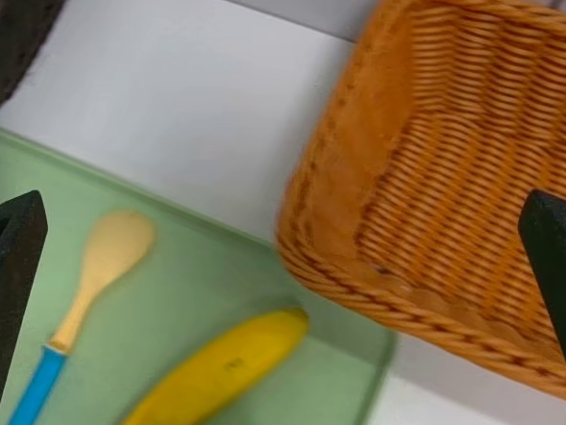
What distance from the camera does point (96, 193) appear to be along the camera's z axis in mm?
414

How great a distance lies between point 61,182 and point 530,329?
31.2 cm

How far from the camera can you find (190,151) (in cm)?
42.9

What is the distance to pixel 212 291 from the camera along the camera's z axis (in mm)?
389

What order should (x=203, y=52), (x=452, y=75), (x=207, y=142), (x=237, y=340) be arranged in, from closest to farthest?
(x=237, y=340)
(x=452, y=75)
(x=207, y=142)
(x=203, y=52)

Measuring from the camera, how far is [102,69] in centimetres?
45.5

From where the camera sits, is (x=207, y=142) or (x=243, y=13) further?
(x=243, y=13)

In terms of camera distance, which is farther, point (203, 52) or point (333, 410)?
point (203, 52)

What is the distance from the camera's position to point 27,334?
380 mm

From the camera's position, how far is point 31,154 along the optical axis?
424 millimetres

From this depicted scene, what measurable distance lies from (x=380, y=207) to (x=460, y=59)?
0.334ft

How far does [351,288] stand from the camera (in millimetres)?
304

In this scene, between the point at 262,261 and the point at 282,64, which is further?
the point at 282,64

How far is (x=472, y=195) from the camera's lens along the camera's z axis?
0.404 metres

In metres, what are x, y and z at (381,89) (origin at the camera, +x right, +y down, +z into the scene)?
(0.056, -0.072, 0.376)

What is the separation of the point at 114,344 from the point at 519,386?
0.795 feet

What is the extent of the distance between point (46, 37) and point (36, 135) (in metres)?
0.083

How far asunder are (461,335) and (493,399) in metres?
0.098

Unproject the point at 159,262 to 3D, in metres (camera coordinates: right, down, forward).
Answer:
(-0.081, 0.033, 0.396)

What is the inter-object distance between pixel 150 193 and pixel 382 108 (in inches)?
6.14

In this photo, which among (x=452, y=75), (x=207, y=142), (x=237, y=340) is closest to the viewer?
(x=237, y=340)

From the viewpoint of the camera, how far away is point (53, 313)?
0.384m

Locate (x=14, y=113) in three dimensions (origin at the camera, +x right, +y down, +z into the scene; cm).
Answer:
(-19.6, -7.2, 44.1)
